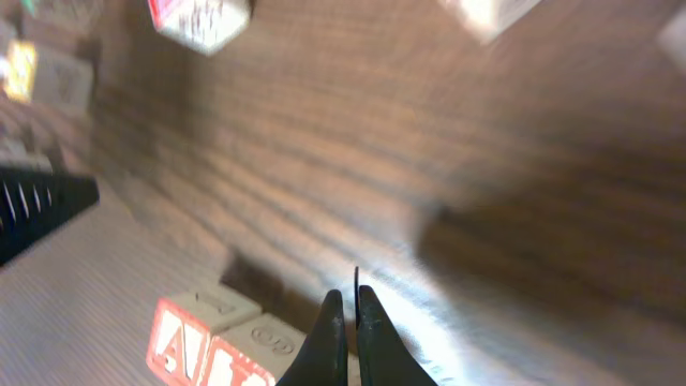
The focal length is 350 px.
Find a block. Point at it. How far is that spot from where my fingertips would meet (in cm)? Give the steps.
Where the fingertips would meet: pixel (338, 319), depth ≈ 9.5 cm
Block: pixel (200, 23), depth ≈ 15.3 cm
Ahead = object depth - fingertip depth = 15.3 - 9.5 = 5.8 cm
Right of the fingertips ≈ -6.1 cm
Down from the fingertips ≈ -10.9 cm
Distance = sqrt(ahead^2 + right^2 + down^2) = sqrt(5.8^2 + (-6.1)^2 + (-10.9)^2) = 13.8 cm
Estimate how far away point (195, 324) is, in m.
0.128
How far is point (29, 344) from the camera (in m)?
0.242
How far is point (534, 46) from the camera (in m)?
0.109
